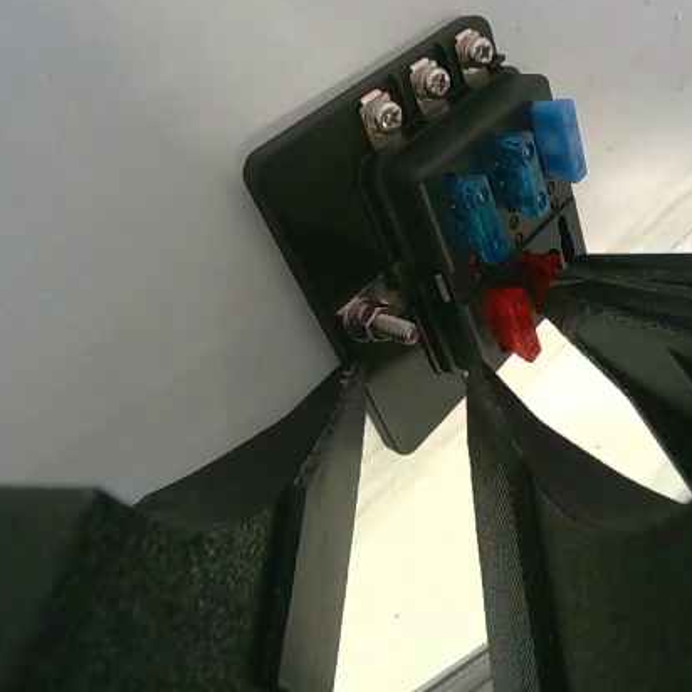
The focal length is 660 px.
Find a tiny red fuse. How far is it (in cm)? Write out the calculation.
Position in the image: (509, 313)
Edge pixels: (505, 287), (519, 355)
Size in pixels = √((519 - 505)² + (355 - 287)²) = 69 px
True size ≈ 1.7 cm
Depth = focal length · true size / size in pixels = 660 · 1.7 / 69 = 16.3 cm
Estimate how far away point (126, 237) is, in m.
0.111
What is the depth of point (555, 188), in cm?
16.0
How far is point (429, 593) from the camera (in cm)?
19.3
